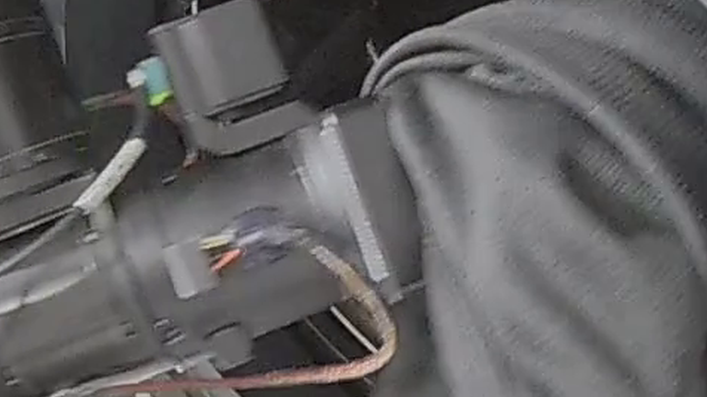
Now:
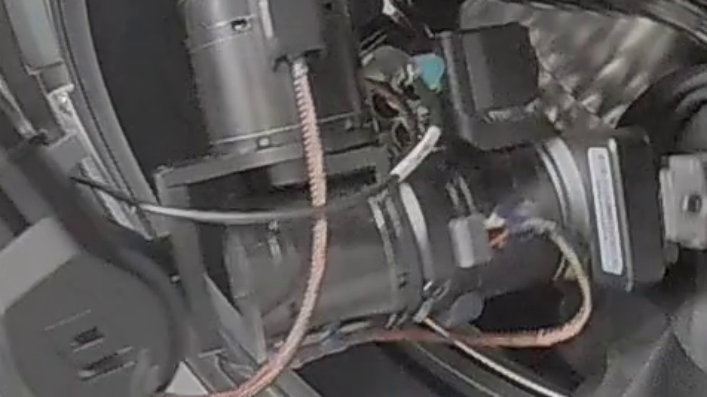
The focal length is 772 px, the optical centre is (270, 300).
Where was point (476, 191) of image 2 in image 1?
moved
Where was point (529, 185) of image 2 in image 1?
moved
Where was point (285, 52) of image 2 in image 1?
moved
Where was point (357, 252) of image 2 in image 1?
moved
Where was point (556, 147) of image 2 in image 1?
moved
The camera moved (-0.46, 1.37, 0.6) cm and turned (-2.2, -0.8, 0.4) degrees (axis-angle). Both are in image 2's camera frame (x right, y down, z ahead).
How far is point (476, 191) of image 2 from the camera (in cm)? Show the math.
Same point in image 1: it moved, so can't triangulate
Estimated depth ≈ 24.1 cm
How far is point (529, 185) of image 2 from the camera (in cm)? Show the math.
Same point in image 1: it moved, so can't triangulate
Estimated depth ≈ 24.1 cm
